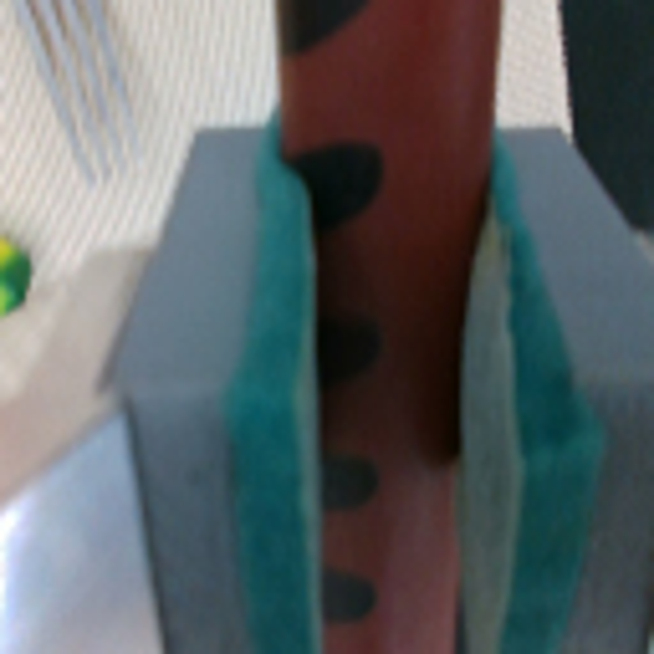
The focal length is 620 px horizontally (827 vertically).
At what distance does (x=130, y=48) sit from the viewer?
19.4cm

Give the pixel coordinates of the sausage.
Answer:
[380, 258]

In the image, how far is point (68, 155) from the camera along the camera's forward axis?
0.200 meters

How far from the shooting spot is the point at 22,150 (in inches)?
7.82

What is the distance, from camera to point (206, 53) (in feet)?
0.633

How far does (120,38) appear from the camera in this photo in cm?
19.1

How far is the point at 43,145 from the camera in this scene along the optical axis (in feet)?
0.650

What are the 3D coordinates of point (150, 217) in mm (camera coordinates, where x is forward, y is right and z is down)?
(209, -59, -29)

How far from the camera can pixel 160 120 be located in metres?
0.201

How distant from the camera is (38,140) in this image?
19.8cm
